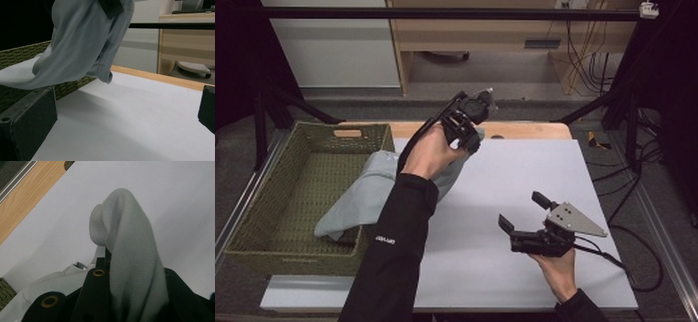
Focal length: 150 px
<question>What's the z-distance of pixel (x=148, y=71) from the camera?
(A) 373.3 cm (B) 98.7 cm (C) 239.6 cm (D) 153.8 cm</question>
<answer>(D) 153.8 cm</answer>
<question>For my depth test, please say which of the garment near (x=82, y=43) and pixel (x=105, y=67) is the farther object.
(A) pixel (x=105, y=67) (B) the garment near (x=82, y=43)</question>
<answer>(A) pixel (x=105, y=67)</answer>
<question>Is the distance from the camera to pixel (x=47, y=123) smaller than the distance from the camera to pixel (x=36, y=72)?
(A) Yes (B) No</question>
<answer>(A) Yes</answer>
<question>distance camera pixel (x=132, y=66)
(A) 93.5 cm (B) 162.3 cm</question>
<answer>(B) 162.3 cm</answer>
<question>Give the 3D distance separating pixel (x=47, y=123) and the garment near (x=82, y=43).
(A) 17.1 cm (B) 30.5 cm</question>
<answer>(A) 17.1 cm</answer>
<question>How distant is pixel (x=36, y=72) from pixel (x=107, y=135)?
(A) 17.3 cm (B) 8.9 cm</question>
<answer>(A) 17.3 cm</answer>
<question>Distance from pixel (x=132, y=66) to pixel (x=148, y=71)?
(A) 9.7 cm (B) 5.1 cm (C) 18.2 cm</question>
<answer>(C) 18.2 cm</answer>
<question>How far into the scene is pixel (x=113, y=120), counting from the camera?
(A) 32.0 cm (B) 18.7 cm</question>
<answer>(A) 32.0 cm</answer>
